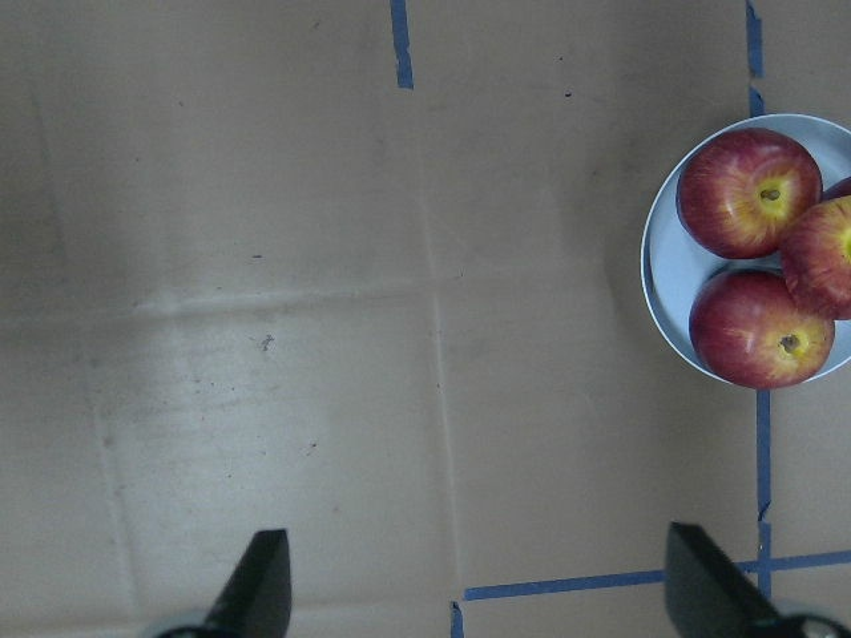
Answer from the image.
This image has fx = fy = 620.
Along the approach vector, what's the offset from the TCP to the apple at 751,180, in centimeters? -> 21.1 cm.
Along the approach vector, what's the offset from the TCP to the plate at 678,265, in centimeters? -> 27.4 cm.
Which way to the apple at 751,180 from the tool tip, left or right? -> Right.
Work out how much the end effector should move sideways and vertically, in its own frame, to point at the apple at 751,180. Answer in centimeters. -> Right 17.3 cm, up 11.8 cm.
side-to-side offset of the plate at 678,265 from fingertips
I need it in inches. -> Right 6.2 in.
